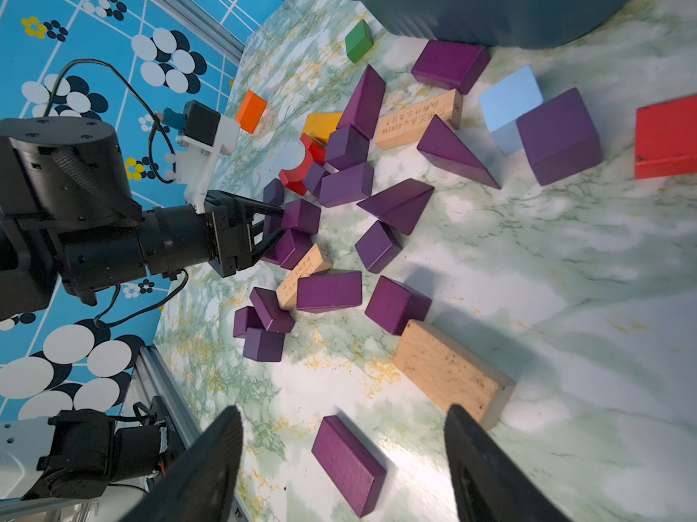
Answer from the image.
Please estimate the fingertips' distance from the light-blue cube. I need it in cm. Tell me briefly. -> Approximately 19.0 centimetres.
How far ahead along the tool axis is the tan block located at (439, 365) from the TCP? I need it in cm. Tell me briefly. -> Still 5.8 centimetres.
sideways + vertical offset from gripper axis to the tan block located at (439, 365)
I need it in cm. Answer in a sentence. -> Shift 5.7 centimetres right and 3.6 centimetres down.
